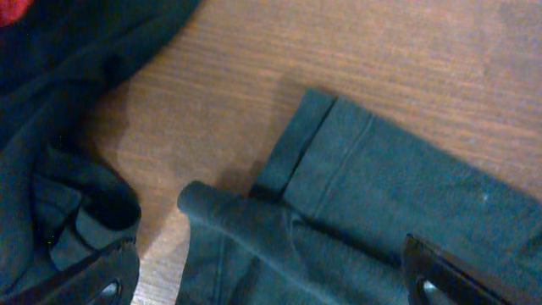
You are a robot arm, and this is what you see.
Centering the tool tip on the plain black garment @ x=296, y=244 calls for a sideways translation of 1.5 cm right.
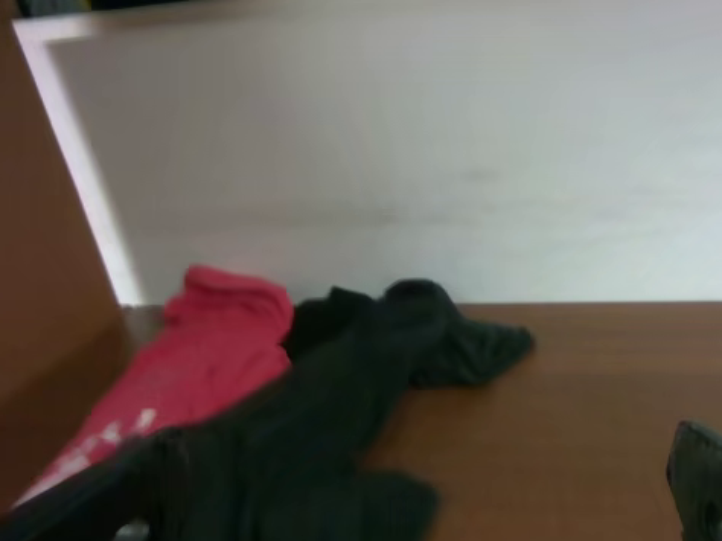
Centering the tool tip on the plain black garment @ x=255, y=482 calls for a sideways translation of 12.2 cm left.
